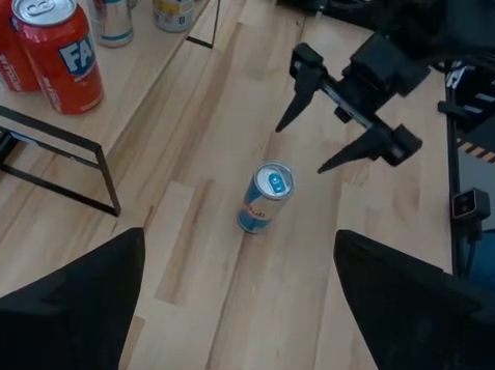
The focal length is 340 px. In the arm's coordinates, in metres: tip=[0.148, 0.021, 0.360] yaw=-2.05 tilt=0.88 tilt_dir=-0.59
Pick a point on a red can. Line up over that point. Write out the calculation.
Red can: at (9, 57)
Spot straight below the gripper: (188, 350)
Gap right in the image ≈ -0.206 m
Gap up in the image ≈ 0.251 m
Image right, in the arm's axes = (cos(yaw), sin(yaw)) = (cos(-2.05), sin(-2.05)) = (-0.461, -0.887)
Image up, in the arm's axes = (-sin(yaw), cos(yaw)) = (0.887, -0.461)
Move = gap right × image right + gap up × image up = -0.206 × (-0.461, -0.887) + 0.251 × (0.887, -0.461) = (0.318, 0.067) m
New position = tip + move = (0.148, 0.021) + (0.318, 0.067) = (0.466, 0.088) m
Distance to move = √(0.318² + 0.067²) = 0.325 m
Already lined up (within 0.02 m)? 0.325 ≥ 0.02, so no
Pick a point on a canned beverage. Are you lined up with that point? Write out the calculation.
Canned beverage: at (270, 191)
Spot straight below the gripper: (188, 350)
Gap right in the image ≈ 0.083 m
Gap up in the image ≈ 0.161 m
Image right, in the arm's axes = (cos(yaw), sin(yaw)) = (cos(-2.05), sin(-2.05)) = (-0.461, -0.887)
Image up, in the arm's axes = (-sin(yaw), cos(yaw)) = (0.887, -0.461)
Move = gap right × image right + gap up × image up = 0.083 × (-0.461, -0.887) + 0.161 × (0.887, -0.461) = (0.105, -0.148) m
New position = tip + move = (0.148, 0.021) + (0.105, -0.148) = (0.253, -0.127) m
Distance to move = √(0.105² + (-0.148)²) = 0.181 m
Lined up (within 0.02 m)? 0.181 ≥ 0.02, so no
